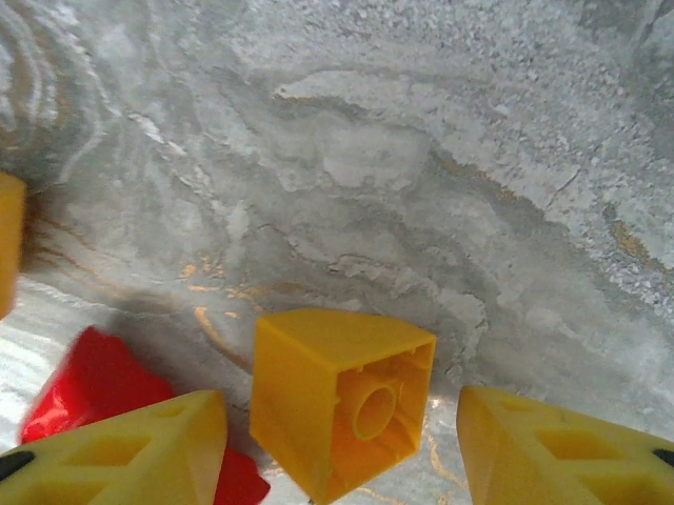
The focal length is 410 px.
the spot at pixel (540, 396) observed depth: 4 inches
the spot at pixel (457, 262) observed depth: 4 inches
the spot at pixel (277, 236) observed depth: 4 inches
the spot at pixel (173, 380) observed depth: 5 inches
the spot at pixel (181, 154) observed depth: 4 inches
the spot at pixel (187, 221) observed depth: 4 inches
